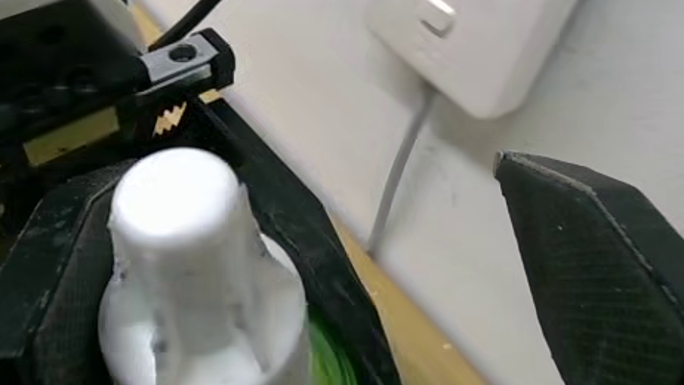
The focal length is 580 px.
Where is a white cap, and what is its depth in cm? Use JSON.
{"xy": [202, 326], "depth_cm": 6.9}
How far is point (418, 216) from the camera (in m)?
0.373
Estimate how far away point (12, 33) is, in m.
0.121
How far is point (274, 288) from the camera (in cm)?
7.4
